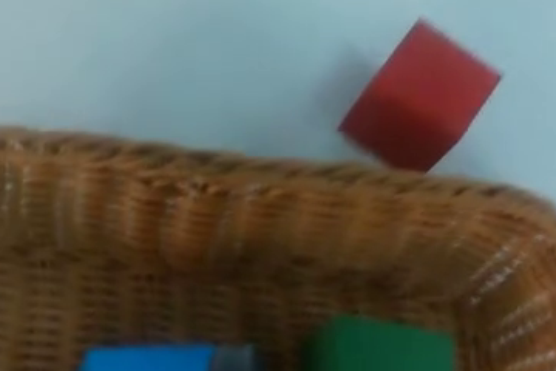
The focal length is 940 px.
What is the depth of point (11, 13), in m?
0.470
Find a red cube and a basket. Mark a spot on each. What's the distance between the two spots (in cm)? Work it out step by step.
Red cube: pixel (417, 107), depth ≈ 43.9 cm
Basket: pixel (19, 248), depth ≈ 40.4 cm
Difference in the image plane ≈ 18.8 cm
Depth difference = 43.9 − 40.4 = 3.5 cm
Distance = √(difference in the image plane² + depth difference²) = √(18.8² + 3.5²) = 19.1 cm
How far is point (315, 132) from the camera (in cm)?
48.0
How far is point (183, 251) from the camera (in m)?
0.411
